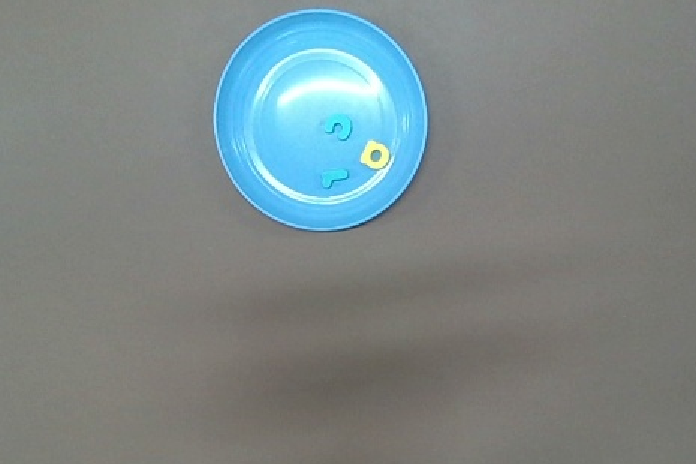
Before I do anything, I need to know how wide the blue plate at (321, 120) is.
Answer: About 19.7 cm, judging by the image.
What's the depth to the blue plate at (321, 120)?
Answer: Estimated at 55.2 cm.
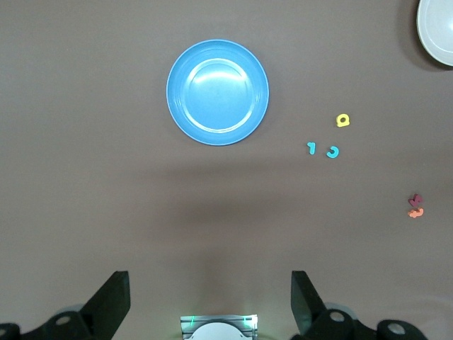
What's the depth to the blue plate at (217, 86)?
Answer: Estimated at 54.2 cm.
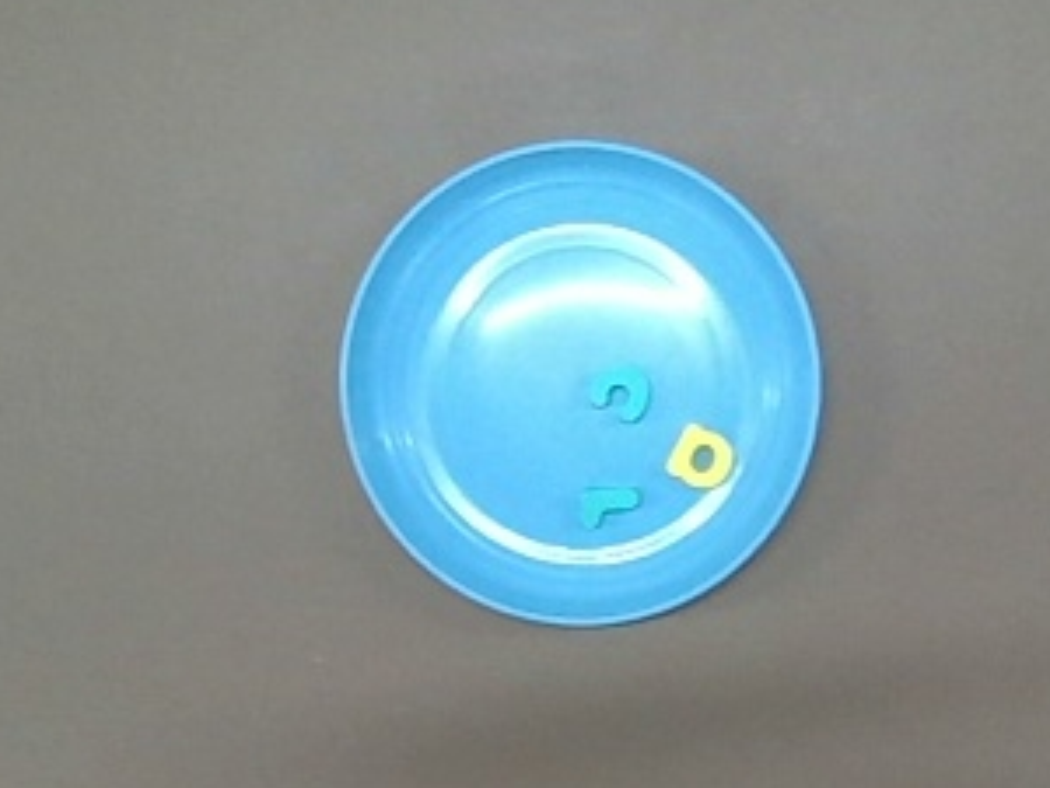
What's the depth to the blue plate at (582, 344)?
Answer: Estimated at 57.4 cm.
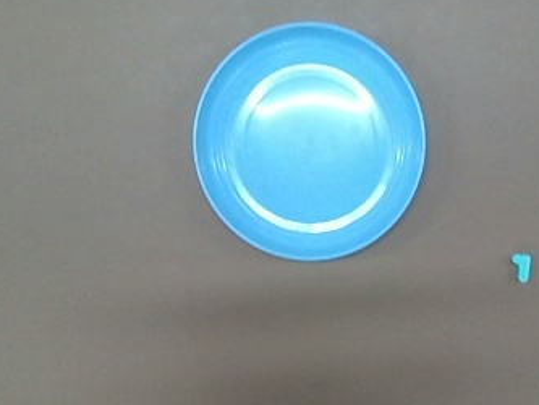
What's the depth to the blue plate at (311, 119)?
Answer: Estimated at 54.6 cm.
